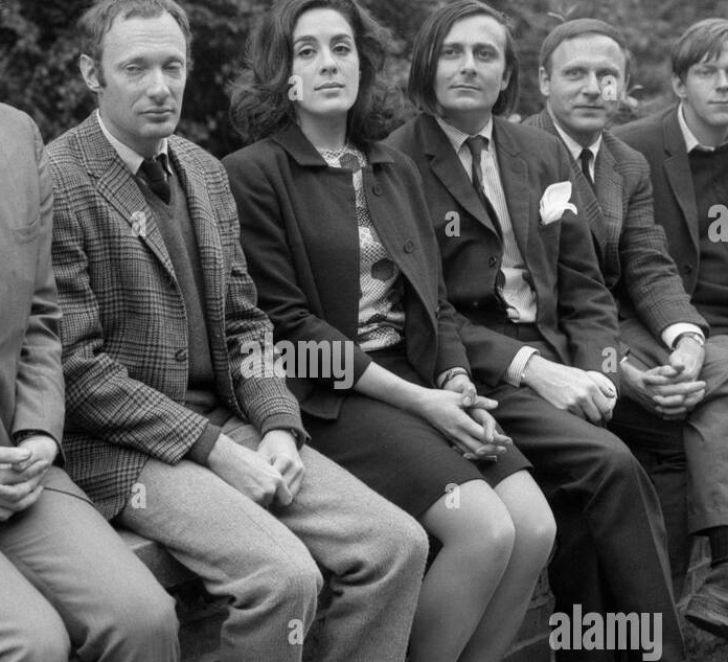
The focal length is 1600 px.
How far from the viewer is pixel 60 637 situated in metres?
2.86

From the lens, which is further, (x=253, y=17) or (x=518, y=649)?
(x=253, y=17)

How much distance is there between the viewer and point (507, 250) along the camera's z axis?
4.71 metres

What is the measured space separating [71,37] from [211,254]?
683cm

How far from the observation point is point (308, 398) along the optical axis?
4.08 meters

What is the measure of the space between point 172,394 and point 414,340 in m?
0.83

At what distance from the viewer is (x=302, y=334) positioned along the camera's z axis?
4.08 m

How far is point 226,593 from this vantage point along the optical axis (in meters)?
3.35

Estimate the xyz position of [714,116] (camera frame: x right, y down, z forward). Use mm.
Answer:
(1156, -705, 5360)

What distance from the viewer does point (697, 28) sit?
5468 millimetres

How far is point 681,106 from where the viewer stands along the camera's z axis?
548cm

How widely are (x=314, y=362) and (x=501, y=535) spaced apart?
0.67m

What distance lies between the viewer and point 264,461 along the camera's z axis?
3645 millimetres

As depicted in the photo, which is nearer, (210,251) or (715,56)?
(210,251)

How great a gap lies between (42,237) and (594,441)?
1593 mm

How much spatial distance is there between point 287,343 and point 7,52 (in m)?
6.63

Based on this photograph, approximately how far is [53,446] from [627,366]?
2171 millimetres

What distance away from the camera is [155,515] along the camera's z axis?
3.44 meters

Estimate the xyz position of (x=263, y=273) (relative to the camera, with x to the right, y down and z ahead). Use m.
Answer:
(-0.26, -0.15, 4.14)

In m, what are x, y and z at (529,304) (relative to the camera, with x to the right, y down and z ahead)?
(0.48, -0.08, 4.71)

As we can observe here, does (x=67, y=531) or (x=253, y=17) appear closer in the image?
(x=67, y=531)

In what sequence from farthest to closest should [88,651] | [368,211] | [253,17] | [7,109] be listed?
[253,17]
[368,211]
[7,109]
[88,651]

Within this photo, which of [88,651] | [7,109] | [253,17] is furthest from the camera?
[253,17]
